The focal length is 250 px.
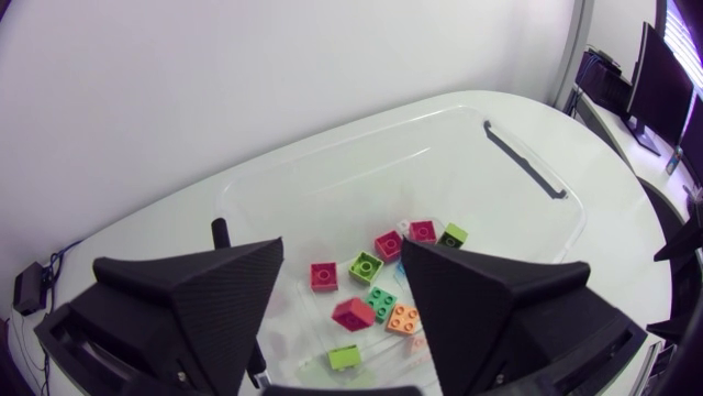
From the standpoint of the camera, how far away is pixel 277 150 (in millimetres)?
488

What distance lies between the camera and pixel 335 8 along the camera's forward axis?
1.180ft

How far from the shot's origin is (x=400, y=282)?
0.293 m

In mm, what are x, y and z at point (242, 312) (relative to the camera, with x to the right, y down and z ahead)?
(-32, 43, 67)

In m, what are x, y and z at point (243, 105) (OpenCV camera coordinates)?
(-0.174, -0.132, 0.405)

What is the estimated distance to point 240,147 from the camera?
1.506 feet

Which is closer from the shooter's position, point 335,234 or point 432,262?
point 432,262

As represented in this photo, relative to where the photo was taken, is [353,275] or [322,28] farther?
[322,28]

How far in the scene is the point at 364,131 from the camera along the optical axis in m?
0.508

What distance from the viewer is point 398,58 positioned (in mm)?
497

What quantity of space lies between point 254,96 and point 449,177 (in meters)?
0.346

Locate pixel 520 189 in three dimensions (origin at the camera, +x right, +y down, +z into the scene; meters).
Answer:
(0.192, 0.011, 0.217)

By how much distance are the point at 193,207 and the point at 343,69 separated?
386mm

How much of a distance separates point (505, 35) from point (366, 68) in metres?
0.576

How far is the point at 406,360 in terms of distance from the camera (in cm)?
22.5

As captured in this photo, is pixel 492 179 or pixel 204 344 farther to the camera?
pixel 492 179

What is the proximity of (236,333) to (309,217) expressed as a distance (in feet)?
0.588

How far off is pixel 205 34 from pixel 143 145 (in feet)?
0.734

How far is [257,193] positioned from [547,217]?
0.920 feet

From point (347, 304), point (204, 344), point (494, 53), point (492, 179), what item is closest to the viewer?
point (204, 344)

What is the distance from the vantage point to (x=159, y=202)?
40.6 centimetres

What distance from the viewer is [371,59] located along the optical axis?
1.540ft

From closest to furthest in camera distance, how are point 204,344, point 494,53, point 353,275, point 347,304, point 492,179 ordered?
1. point 204,344
2. point 347,304
3. point 492,179
4. point 353,275
5. point 494,53
